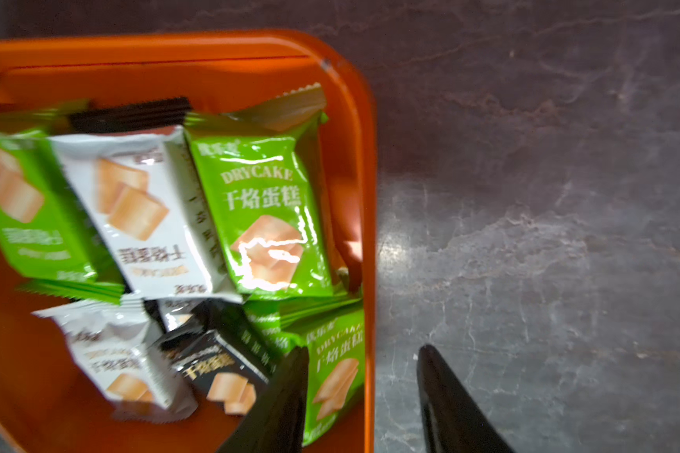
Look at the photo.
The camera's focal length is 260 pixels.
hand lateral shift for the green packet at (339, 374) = 1.1 cm to the left
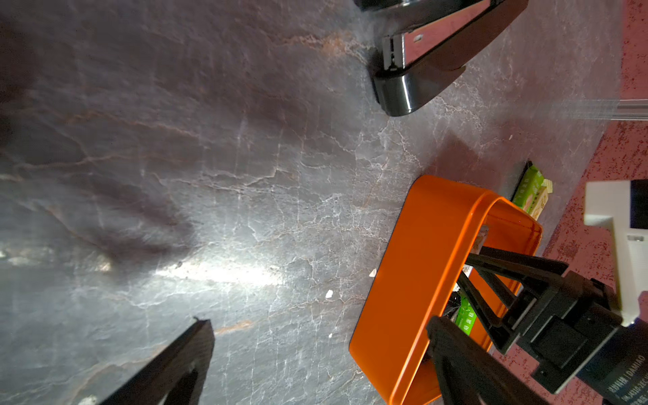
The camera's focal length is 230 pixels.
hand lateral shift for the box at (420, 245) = 7.9 cm to the right
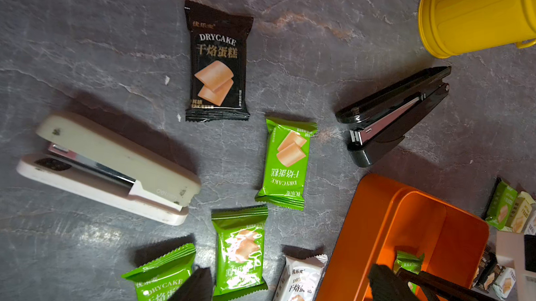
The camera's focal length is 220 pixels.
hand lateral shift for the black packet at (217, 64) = 6.0 cm to the left
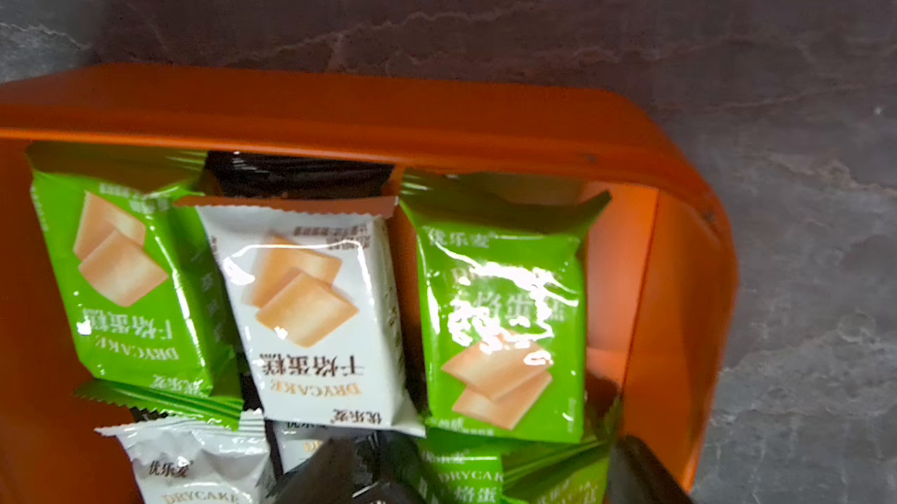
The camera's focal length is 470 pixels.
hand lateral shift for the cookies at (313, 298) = 4.4 cm to the left
